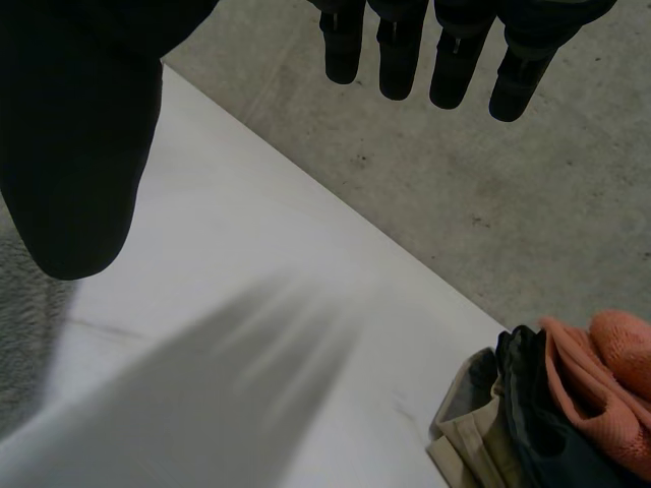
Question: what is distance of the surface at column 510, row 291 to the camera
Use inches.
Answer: 25 in, roughly.

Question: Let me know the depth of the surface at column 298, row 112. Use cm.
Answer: 67 cm from the camera.

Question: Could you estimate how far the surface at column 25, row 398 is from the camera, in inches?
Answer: The camera is 6 in from the surface at column 25, row 398.

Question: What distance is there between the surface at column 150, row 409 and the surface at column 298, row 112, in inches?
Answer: I get 22 in.

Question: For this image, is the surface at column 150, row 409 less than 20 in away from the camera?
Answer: Yes.

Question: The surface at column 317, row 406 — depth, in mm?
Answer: 247 mm.

